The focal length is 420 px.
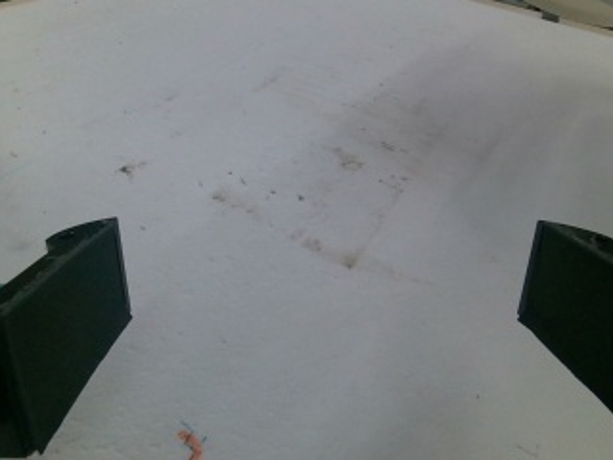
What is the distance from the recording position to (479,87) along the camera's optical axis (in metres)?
0.329

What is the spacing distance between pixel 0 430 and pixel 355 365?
107 millimetres

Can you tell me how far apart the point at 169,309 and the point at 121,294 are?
0.181 feet

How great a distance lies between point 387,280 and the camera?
0.570 feet

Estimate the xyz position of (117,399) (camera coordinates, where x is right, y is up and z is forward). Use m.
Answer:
(-0.058, -0.052, 0.124)

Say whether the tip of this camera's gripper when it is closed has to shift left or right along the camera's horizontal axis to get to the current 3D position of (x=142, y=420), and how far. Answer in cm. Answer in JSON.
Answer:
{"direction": "left", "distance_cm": 5.3}

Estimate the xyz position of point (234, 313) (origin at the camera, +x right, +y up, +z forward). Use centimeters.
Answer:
(-2.7, -3.1, 15.2)

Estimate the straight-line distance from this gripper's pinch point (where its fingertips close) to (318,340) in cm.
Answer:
4.8

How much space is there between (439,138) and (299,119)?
88 millimetres

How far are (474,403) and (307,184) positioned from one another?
0.397 feet

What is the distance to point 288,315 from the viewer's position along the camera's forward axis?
0.155 metres

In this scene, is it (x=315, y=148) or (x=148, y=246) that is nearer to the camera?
(x=148, y=246)

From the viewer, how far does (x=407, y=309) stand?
0.540 ft

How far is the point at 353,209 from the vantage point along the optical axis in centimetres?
20.3

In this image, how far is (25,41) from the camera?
290 millimetres

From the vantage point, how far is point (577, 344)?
2.87 inches

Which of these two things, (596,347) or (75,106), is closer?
(596,347)

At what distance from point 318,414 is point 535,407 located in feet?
0.243

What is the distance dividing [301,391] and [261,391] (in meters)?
0.013

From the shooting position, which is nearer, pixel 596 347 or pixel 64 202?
pixel 596 347

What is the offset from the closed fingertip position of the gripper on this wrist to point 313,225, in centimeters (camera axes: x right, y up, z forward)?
(-0.1, 1.0, 7.8)

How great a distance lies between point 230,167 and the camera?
214 mm

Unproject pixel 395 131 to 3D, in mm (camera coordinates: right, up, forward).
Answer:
(55, 62, 262)

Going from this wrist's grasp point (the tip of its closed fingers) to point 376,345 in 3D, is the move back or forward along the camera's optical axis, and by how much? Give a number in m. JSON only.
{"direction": "forward", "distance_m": 0.037}

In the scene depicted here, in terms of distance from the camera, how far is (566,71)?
377 mm

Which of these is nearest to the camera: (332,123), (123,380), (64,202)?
(123,380)

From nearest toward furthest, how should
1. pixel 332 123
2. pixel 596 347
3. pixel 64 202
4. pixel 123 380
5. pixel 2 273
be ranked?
1. pixel 596 347
2. pixel 123 380
3. pixel 2 273
4. pixel 64 202
5. pixel 332 123
